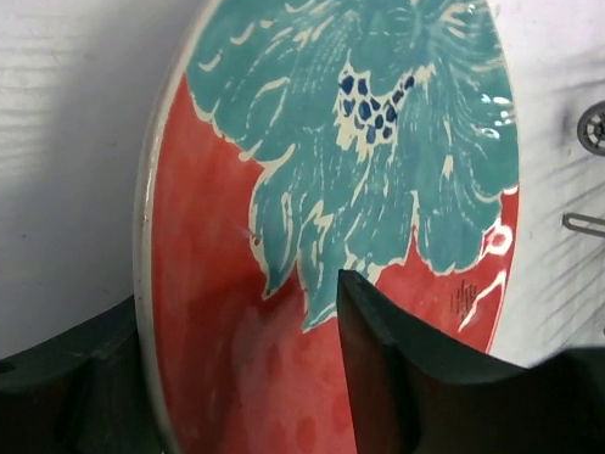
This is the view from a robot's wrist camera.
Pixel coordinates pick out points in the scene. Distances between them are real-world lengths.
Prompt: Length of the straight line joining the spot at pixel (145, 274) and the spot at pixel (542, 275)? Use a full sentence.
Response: The actual distance between the spot at pixel (145, 274) and the spot at pixel (542, 275) is close to 31.3 centimetres.

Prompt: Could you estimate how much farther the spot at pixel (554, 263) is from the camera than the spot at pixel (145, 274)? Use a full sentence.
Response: The extra depth of the spot at pixel (554, 263) over the spot at pixel (145, 274) is 25.2 centimetres.

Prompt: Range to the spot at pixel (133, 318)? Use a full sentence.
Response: The distance between the lens and the spot at pixel (133, 318) is 10.1 centimetres.

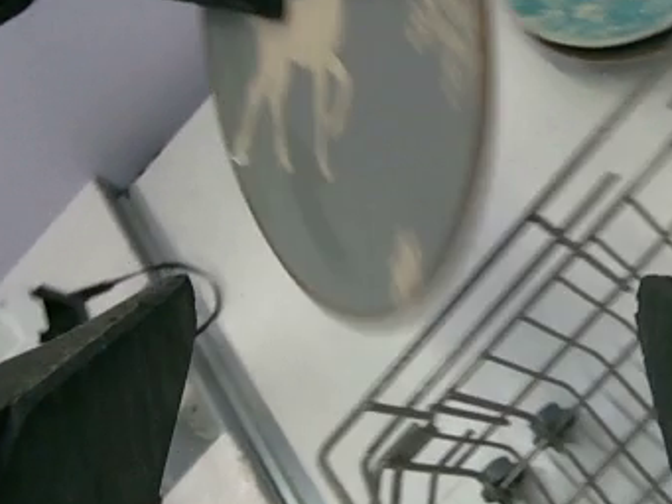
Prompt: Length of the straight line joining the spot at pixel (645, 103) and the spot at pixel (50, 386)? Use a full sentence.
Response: The actual distance between the spot at pixel (645, 103) and the spot at pixel (50, 386) is close to 55.7 centimetres.

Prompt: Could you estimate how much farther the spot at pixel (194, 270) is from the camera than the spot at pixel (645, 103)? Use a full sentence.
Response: The extra depth of the spot at pixel (194, 270) over the spot at pixel (645, 103) is 23.6 centimetres.

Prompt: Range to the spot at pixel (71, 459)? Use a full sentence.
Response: The distance between the lens and the spot at pixel (71, 459) is 10.4 centimetres.

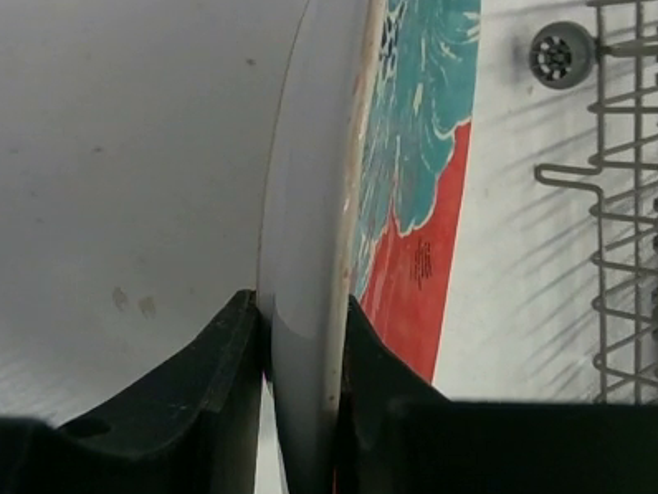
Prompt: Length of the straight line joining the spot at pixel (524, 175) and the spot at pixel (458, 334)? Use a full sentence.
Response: The actual distance between the spot at pixel (524, 175) and the spot at pixel (458, 334) is close to 10.1 centimetres.

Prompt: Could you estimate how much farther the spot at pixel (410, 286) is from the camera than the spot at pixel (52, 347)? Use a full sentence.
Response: The extra depth of the spot at pixel (410, 286) over the spot at pixel (52, 347) is 3.3 centimetres.

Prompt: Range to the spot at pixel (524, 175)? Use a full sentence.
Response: The distance between the lens and the spot at pixel (524, 175) is 37.1 centimetres.

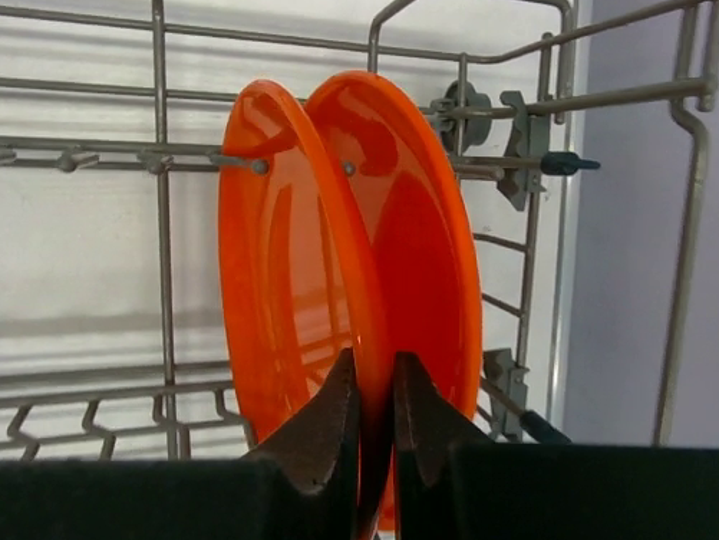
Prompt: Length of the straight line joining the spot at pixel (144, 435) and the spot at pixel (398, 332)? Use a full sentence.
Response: The actual distance between the spot at pixel (144, 435) and the spot at pixel (398, 332) is close to 16.4 centimetres.

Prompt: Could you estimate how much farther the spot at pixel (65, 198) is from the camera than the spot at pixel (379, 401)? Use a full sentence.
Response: The extra depth of the spot at pixel (65, 198) over the spot at pixel (379, 401) is 13.7 centimetres.

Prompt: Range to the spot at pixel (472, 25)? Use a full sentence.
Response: The distance between the lens and the spot at pixel (472, 25) is 29.4 centimetres.

